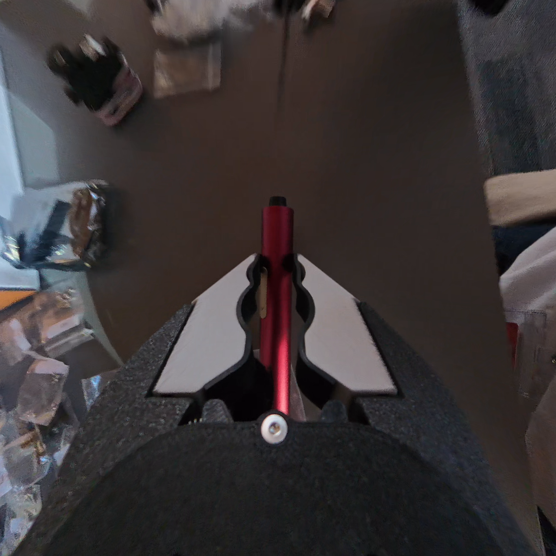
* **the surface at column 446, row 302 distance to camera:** 149 millimetres
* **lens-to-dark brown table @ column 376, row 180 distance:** 165 millimetres
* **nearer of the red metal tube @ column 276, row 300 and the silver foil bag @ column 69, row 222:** the red metal tube
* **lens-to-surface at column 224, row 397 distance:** 68 millimetres
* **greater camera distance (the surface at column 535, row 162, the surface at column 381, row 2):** the surface at column 535, row 162
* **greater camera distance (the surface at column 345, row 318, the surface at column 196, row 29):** the surface at column 196, row 29
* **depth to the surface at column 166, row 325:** 84 millimetres
